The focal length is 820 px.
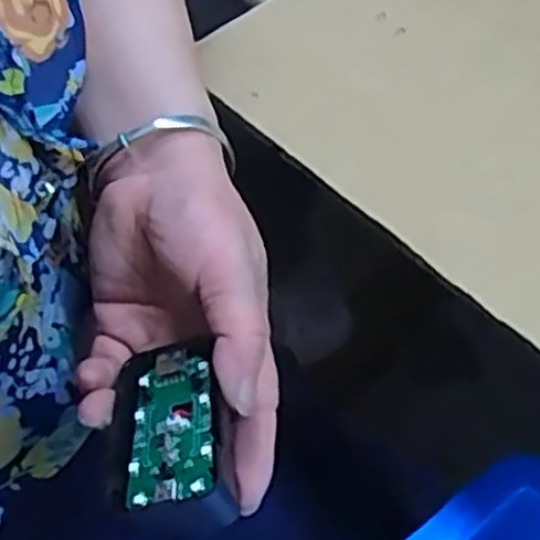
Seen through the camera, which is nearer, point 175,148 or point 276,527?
point 175,148

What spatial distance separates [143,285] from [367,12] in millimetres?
201

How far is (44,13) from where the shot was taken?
0.289m

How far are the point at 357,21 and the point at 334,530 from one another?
303 mm

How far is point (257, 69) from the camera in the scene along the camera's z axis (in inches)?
15.97

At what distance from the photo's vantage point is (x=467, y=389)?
1258mm

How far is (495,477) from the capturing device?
41.6cm

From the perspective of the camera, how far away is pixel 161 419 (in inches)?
12.03

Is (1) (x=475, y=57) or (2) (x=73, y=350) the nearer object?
(2) (x=73, y=350)

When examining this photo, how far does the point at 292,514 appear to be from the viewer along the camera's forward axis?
508 millimetres

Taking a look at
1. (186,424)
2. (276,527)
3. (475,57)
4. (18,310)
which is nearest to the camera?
(186,424)

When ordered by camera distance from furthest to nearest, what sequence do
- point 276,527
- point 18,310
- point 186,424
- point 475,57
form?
point 276,527 > point 475,57 > point 18,310 > point 186,424

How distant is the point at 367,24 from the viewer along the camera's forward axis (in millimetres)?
432

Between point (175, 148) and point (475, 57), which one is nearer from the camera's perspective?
point (175, 148)

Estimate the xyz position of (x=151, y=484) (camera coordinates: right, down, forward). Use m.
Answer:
(-0.042, 0.075, 0.287)

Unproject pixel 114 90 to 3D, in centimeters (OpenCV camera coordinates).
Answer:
(-6.6, -7.6, 34.3)

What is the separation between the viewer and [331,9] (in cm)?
43.6

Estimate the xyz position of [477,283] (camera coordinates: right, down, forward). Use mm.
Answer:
(82, 5, 335)

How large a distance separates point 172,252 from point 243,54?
143 millimetres

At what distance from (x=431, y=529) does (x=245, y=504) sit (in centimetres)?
13.6

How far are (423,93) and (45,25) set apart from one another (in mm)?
195

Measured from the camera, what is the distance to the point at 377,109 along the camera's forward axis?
39.9 centimetres

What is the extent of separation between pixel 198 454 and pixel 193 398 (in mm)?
23
